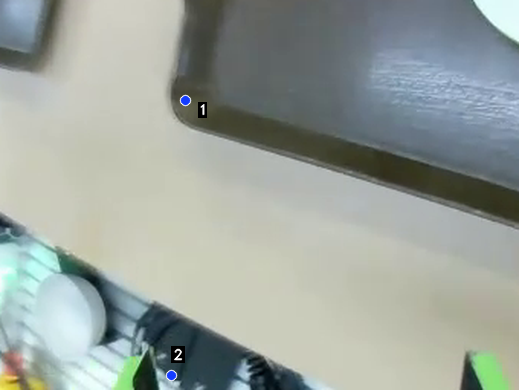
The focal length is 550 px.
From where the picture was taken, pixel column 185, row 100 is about 16.3 inches away.
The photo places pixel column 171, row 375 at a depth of 25.4 inches.
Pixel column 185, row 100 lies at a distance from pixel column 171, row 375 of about 14.7 inches.
